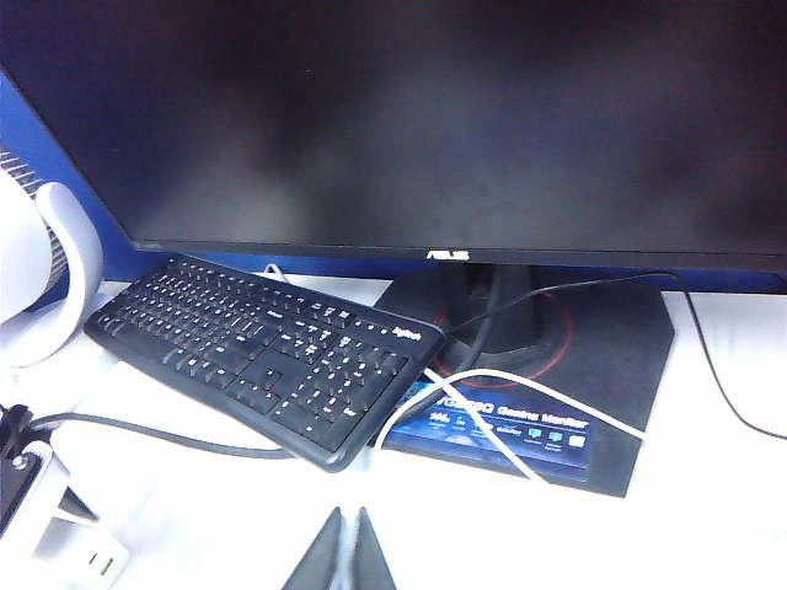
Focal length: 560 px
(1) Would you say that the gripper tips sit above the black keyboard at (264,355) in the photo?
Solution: no
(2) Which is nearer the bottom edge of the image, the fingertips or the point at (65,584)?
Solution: the point at (65,584)
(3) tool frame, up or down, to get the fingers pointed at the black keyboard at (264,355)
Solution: down
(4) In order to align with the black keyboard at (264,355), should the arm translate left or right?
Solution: left
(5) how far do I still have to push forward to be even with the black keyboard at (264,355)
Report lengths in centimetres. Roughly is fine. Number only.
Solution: 34
